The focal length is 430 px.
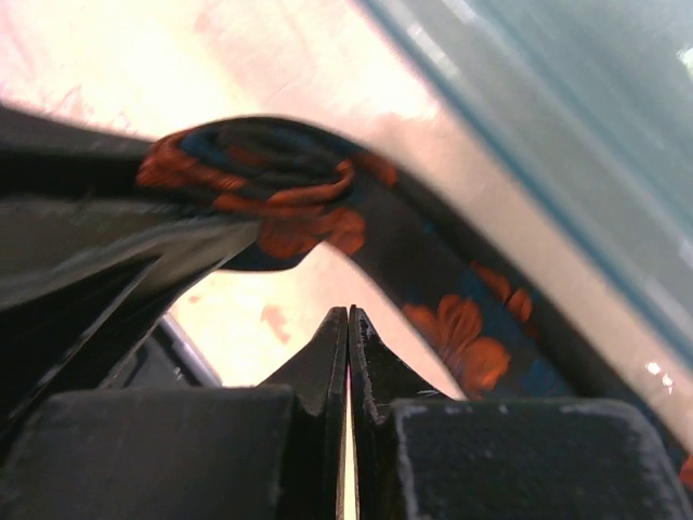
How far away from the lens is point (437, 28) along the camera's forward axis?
140 millimetres

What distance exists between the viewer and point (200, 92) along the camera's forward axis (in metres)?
0.200

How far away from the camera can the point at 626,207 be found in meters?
0.129

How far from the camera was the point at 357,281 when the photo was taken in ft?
0.618

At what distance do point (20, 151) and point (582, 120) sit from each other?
14.0cm

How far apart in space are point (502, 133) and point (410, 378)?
9.5cm

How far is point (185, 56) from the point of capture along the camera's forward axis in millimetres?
197

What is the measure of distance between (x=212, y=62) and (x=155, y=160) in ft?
0.401

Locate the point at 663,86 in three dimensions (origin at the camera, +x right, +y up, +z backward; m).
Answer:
(0.085, 0.050, -0.116)

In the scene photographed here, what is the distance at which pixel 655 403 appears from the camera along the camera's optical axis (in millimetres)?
142

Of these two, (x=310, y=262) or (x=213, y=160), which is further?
(x=310, y=262)

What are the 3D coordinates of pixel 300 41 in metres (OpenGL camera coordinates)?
(-0.021, 0.088, -0.166)

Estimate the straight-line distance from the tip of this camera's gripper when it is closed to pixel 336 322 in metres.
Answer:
0.023

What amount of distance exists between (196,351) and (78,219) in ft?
0.709

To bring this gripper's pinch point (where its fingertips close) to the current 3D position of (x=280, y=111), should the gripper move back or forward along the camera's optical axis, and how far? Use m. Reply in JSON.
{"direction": "forward", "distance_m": 0.031}

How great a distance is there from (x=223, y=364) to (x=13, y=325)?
19.1 cm

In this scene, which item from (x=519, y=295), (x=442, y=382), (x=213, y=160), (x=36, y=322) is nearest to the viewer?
(x=36, y=322)

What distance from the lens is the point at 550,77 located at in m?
0.129

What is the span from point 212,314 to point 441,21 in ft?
0.619

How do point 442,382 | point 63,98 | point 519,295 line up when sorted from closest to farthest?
point 519,295
point 442,382
point 63,98

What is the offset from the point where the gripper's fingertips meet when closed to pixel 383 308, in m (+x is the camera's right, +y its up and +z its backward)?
(0.014, 0.000, -0.037)

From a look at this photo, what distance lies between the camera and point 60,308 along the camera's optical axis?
7.8 cm

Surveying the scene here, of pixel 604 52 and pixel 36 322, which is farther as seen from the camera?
pixel 604 52

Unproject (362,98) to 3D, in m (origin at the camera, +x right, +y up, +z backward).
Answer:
(0.003, 0.064, -0.161)

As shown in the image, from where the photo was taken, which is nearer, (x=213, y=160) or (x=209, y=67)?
(x=213, y=160)

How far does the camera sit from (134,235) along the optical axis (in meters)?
0.076

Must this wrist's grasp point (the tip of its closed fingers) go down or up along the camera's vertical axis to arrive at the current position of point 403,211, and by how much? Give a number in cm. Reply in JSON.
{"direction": "up", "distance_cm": 3.8}
